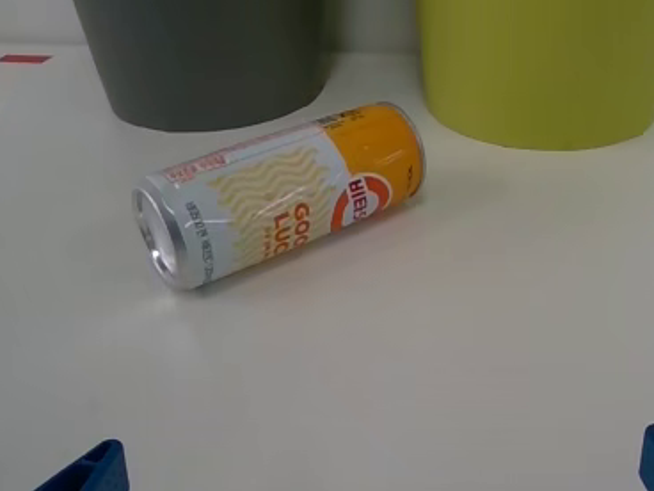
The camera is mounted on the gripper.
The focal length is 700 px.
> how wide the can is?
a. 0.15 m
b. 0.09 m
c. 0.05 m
c. 0.05 m
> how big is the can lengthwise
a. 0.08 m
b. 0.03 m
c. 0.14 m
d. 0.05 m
c. 0.14 m
